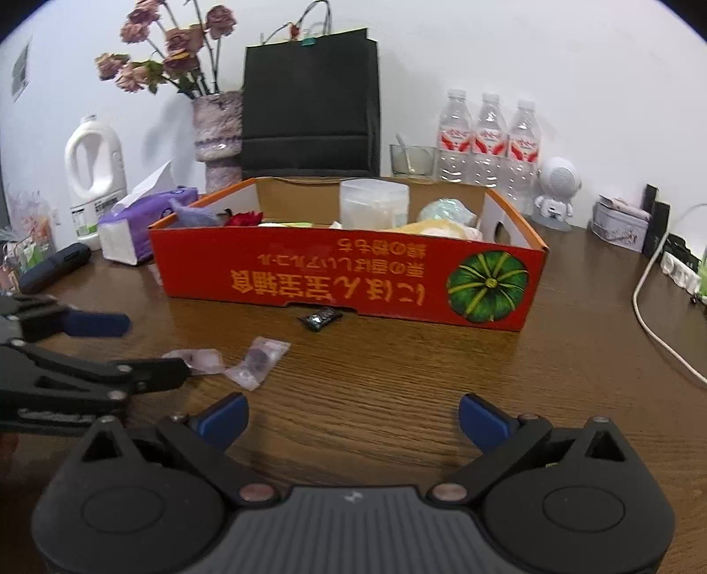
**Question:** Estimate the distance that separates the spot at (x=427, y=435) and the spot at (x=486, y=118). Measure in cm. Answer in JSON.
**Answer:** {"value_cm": 55.7}

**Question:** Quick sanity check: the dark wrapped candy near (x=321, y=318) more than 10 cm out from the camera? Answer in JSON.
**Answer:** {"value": true}

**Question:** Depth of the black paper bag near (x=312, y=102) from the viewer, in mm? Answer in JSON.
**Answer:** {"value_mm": 480}

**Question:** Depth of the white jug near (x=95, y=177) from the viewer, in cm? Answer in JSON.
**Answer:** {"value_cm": 40.5}

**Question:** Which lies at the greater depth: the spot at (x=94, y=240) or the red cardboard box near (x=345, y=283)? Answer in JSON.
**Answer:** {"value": "spot at (x=94, y=240)"}

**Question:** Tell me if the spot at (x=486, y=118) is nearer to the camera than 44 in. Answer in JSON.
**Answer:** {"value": true}

